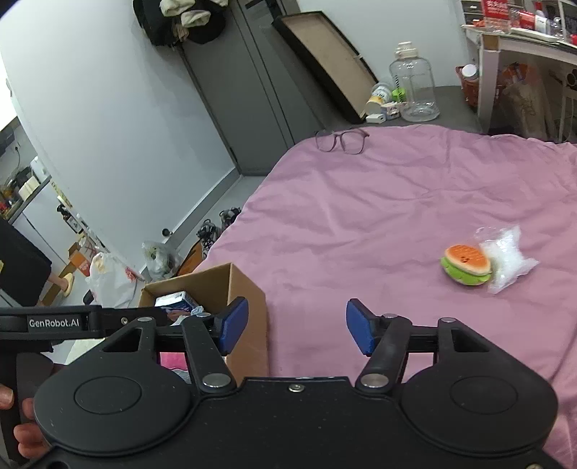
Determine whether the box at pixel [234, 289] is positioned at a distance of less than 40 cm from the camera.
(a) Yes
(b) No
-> a
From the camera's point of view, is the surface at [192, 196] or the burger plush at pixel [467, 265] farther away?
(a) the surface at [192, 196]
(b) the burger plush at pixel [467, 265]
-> a
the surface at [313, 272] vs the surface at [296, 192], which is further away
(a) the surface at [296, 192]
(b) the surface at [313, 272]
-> a
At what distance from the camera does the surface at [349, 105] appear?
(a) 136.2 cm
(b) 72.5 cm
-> b
